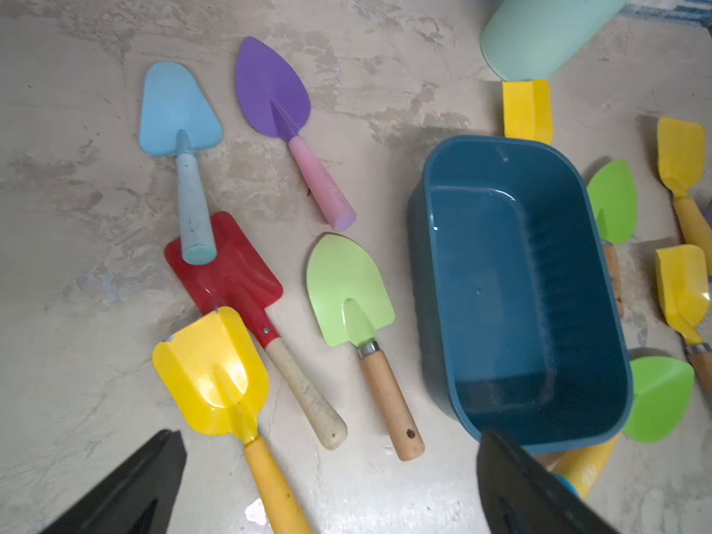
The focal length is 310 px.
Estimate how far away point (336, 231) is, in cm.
30.7
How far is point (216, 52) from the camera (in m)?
0.330
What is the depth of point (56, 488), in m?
0.222
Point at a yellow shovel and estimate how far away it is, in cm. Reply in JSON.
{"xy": [206, 361], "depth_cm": 24.3}
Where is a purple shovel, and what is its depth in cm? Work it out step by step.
Location: (271, 93)
Edges: (242, 41), (343, 230)
Apparent size = sqrt((343 - 242)**2 + (230 - 41)**2) = 214 px
True size ~ 21.4 cm
Distance = focal length * true size / apparent size = 310 * 21.4 / 214 = 31.0 cm
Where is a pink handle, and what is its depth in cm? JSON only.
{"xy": [339, 212], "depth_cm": 27.5}
